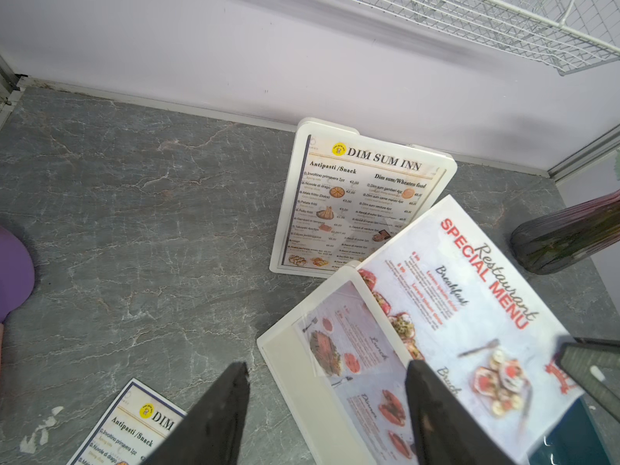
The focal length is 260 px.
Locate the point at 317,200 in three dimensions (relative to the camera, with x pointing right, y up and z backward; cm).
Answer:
(1.0, 3.4, -29.2)

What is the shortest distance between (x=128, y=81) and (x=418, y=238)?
0.520 metres

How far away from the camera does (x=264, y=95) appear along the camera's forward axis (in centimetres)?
47.4

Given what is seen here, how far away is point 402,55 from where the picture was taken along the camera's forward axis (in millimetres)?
424

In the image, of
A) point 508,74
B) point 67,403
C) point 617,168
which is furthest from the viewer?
point 508,74

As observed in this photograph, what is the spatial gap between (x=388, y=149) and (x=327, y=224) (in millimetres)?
111

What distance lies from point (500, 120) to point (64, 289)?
793 millimetres

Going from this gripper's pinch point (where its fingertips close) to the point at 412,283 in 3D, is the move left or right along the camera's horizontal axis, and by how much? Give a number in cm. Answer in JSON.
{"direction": "right", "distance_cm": 6.6}

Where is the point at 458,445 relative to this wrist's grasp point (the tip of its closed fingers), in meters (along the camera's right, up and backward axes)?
(0.030, 0.002, 0.035)

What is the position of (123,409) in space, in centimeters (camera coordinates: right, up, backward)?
(-19.9, -17.7, -29.1)

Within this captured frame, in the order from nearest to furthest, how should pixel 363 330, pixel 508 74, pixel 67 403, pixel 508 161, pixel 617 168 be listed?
pixel 363 330
pixel 67 403
pixel 617 168
pixel 508 74
pixel 508 161

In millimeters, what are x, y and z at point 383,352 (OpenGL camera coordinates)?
(51, -77, -179)

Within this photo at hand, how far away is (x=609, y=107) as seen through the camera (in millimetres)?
532

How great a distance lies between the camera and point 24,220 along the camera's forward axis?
34.3 cm

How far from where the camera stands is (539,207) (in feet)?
1.981

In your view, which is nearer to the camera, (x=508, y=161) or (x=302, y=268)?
(x=302, y=268)

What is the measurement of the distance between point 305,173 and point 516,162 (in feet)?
2.242

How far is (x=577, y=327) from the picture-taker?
1.598ft

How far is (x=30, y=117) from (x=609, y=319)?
3.578 feet

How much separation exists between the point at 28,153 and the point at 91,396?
317mm

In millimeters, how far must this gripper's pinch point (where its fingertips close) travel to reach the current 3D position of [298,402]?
249

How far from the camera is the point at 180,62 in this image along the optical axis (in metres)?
0.424

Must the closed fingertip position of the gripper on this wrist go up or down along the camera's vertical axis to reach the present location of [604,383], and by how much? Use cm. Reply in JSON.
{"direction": "down", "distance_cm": 3.1}

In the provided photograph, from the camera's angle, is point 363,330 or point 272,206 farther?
point 272,206

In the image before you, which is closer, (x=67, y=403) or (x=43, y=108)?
(x=67, y=403)

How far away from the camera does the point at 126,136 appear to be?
1.377 feet

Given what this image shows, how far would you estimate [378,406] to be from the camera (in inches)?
7.81
